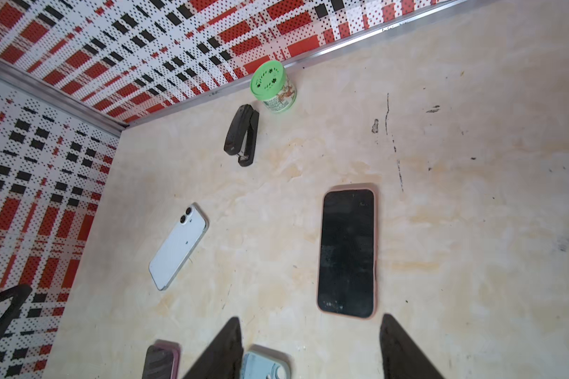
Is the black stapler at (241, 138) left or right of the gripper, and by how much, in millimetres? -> It comes to 109 millimetres left.
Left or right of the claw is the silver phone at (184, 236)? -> left
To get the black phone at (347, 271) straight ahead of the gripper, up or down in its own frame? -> In the gripper's frame, pointing straight at the black phone at (347, 271) requires the gripper to move down.
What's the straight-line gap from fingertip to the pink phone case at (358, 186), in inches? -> 9.9 inches away.
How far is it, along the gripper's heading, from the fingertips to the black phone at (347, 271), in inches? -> 6.3 inches or so.
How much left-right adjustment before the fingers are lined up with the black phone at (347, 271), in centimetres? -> Should be 5.1 centimetres right.
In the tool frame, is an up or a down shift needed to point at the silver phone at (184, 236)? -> To aim directly at the silver phone at (184, 236), the end effector must shift, in its own frame, down.
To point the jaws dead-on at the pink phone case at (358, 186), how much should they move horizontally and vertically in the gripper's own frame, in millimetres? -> Move the gripper 73 millimetres right and 48 millimetres down.
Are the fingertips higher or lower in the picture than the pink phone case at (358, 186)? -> The fingertips are lower in the picture.
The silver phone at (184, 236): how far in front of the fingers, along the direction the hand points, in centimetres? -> Estimated 30.4 centimetres.
